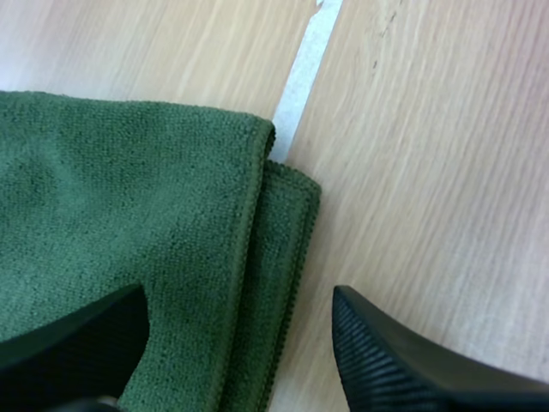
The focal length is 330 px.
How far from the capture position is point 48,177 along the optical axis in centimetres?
15.7

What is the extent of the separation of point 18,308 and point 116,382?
3.40 inches

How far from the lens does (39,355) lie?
0.066 metres

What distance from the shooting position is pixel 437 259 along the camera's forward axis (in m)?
0.126

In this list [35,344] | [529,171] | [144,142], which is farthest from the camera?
[144,142]

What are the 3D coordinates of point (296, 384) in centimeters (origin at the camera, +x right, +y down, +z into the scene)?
(0.7, 7.0, 13.1)

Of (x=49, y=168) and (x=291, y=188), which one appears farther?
(x=49, y=168)

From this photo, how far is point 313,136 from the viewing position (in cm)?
14.4

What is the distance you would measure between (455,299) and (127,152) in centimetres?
14.5

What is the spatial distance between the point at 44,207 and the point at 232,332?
0.111 metres

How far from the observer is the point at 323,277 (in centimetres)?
13.4

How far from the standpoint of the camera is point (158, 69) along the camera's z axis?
0.556ft

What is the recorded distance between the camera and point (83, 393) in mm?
79

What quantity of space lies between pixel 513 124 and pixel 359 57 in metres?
0.067

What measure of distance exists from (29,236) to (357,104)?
0.165m

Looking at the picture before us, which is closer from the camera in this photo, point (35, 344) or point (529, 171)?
point (35, 344)

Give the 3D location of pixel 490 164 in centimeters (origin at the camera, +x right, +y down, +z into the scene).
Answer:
(8.1, -1.7, 12.6)

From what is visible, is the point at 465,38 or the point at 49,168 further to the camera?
the point at 49,168

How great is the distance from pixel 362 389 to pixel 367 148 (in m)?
0.091

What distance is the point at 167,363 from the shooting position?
0.128 metres

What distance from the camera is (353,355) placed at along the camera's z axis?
9.0 cm

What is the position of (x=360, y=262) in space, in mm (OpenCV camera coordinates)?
(33, 21, 132)

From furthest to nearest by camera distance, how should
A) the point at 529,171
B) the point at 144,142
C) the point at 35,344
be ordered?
1. the point at 144,142
2. the point at 529,171
3. the point at 35,344
